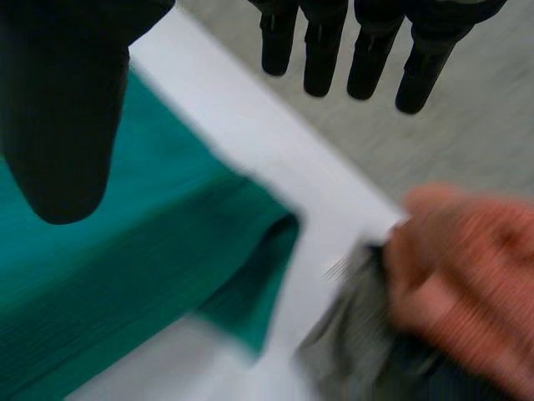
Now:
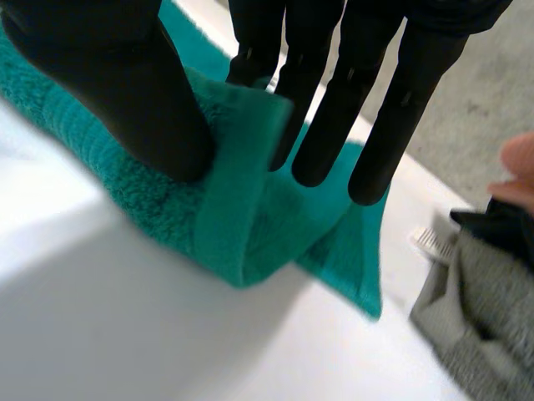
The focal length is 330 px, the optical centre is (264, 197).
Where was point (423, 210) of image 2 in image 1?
[345, 237]
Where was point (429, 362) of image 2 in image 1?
[301, 392]
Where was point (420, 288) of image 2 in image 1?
[314, 322]
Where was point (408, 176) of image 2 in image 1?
[342, 199]
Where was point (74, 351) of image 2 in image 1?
out of view
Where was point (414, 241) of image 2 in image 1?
[321, 274]
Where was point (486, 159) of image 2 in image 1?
[418, 179]
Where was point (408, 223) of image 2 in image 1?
[323, 255]
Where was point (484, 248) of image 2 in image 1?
[373, 287]
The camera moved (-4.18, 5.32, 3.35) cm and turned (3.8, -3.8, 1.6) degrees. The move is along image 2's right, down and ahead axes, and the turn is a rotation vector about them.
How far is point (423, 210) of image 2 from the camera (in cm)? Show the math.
In image 1: (345, 237)
Lens distortion: small
Corrected for the turn = (345, 237) rotated by (-3.8, 3.8, -1.6) degrees = (371, 258)
Parallax in x = 371 − 423 = -52 px
Pixels from centre = 371 − 264 = 107 px
Depth = (focal length × move right − pixels from centre × move ahead) / parallax = (330 × (-4.18) − 107 × 3.35) / (-52) = (-1379.4 − 358.45) / (-52) = -1737.85 / (-52) = 33.4 cm
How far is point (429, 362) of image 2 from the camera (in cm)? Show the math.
In image 1: (301, 392)
Lens distortion: small
Corrected for the turn = (301, 392) rotated by (-3.8, 3.8, -1.6) degrees = (332, 424)
Parallax in x = 332 − 429 = -97 px
Pixels from centre = 332 − 264 = 68 px
Depth = (focal length × move right − pixels from centre × move ahead) / parallax = (330 × (-4.18) − 68 × 3.35) / (-97) = (-1379.4 − 227.8) / (-97) = -1607.2 / (-97) = 16.6 cm
